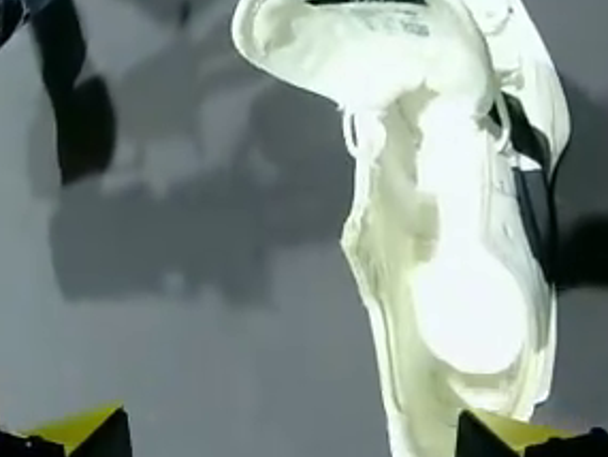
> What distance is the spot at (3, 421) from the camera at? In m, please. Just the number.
0.687
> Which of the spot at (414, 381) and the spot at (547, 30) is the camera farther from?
spot at (547, 30)
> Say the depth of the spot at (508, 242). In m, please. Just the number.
0.152
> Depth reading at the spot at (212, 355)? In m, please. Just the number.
0.364
